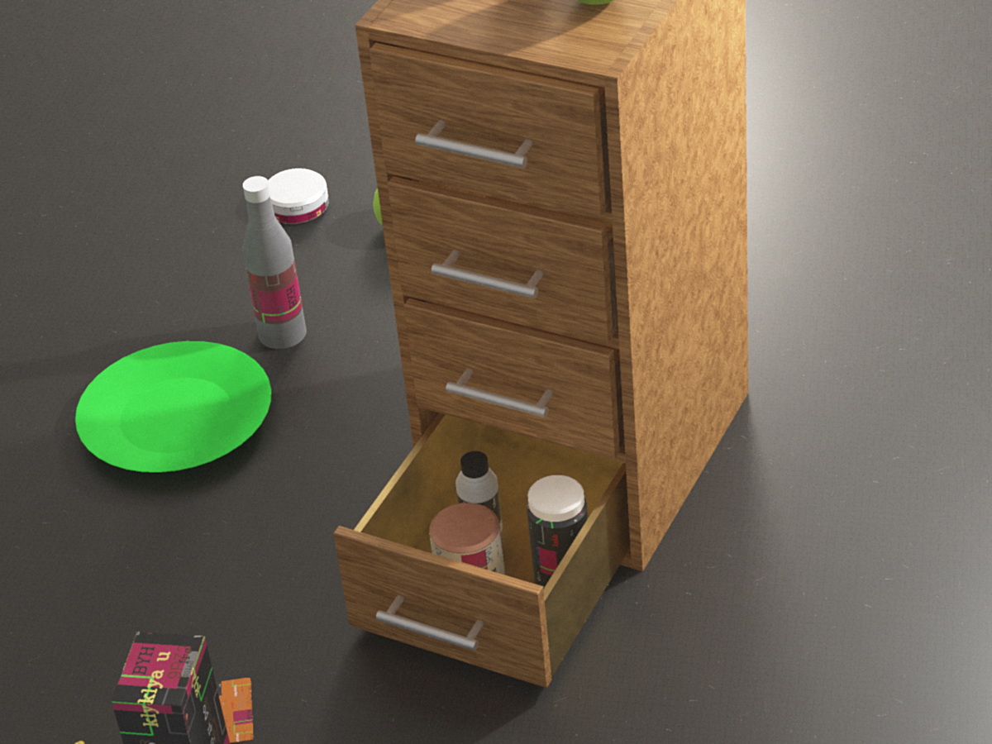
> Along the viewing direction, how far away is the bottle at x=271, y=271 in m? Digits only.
2.75
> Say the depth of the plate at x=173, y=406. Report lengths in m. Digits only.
2.75
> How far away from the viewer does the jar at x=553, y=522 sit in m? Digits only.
2.36
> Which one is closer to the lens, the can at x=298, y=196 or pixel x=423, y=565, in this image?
pixel x=423, y=565
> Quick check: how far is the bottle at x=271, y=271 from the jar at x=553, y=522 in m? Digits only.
0.58
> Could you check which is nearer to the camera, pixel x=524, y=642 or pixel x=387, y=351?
pixel x=524, y=642
